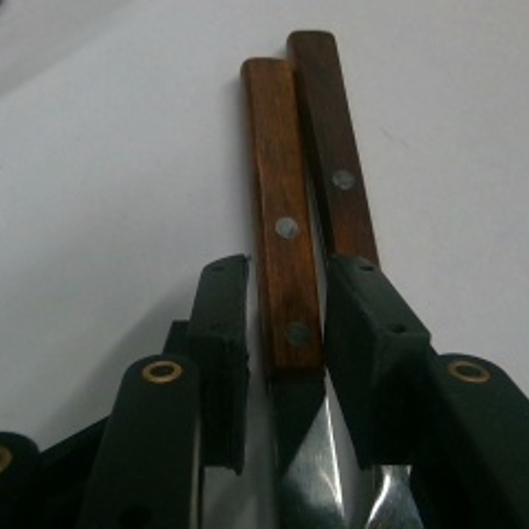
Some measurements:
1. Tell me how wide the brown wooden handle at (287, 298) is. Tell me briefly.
The brown wooden handle at (287, 298) is roughly 0.011 meters across.
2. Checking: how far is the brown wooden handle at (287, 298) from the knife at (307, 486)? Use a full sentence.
The direct distance between the brown wooden handle at (287, 298) and the knife at (307, 486) works out to 0.034 meters.
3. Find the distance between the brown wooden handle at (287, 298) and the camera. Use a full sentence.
The brown wooden handle at (287, 298) appears at a camera distance of 0.096 meters.
